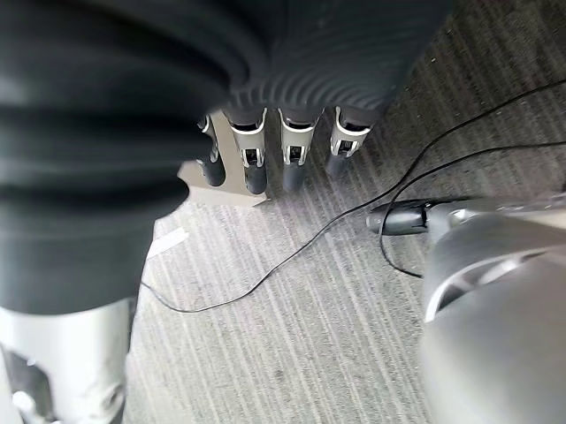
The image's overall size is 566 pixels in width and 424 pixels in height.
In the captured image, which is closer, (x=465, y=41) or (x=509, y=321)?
(x=509, y=321)

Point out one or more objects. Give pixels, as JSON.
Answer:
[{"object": "grey striped floor", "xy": [292, 319]}]

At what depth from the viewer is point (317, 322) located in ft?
2.160

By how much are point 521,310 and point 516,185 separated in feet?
1.581

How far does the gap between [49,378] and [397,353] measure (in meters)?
0.661

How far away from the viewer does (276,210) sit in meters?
0.683

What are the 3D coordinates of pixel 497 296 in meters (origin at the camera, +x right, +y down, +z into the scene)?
(0.124, 0.038, 0.153)

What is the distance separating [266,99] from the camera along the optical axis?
90mm

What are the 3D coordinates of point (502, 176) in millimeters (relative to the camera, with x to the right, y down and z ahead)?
(413, -90, 496)

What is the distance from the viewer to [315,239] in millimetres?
646

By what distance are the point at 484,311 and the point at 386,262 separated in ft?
1.490

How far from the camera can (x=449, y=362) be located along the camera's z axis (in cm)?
14.6

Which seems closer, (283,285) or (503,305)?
(503,305)

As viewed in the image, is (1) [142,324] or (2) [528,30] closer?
(2) [528,30]

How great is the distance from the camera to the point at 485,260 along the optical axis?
17.2cm

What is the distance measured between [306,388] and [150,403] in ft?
1.854

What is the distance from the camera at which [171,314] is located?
0.851 m

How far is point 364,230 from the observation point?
59.9 cm
